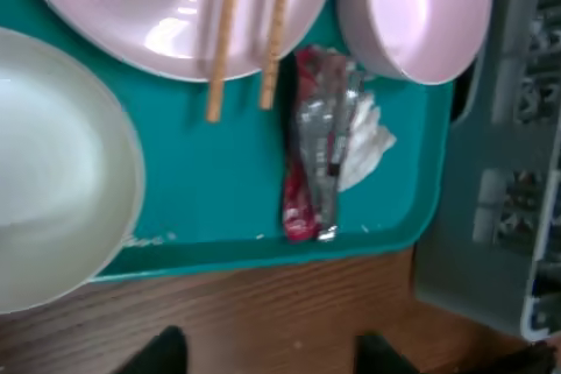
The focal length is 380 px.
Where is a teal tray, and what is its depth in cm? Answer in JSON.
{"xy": [214, 198], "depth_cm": 25.4}
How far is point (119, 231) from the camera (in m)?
0.186
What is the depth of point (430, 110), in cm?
32.7
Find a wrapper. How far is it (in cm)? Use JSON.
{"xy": [312, 153], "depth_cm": 23.6}
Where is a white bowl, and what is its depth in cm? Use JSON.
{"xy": [5, 164], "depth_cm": 19.1}
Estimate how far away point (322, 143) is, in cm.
23.2
